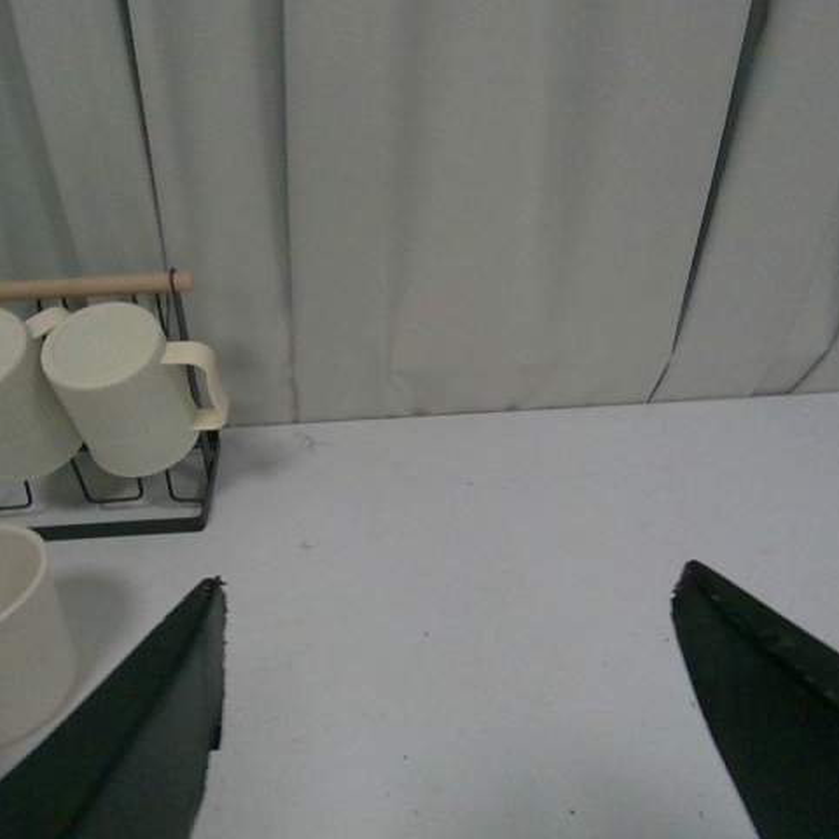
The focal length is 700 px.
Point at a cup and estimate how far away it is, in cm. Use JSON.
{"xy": [114, 371], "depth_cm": 41.9}
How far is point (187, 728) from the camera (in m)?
0.083
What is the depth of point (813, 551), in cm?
48.8
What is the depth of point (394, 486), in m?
0.562
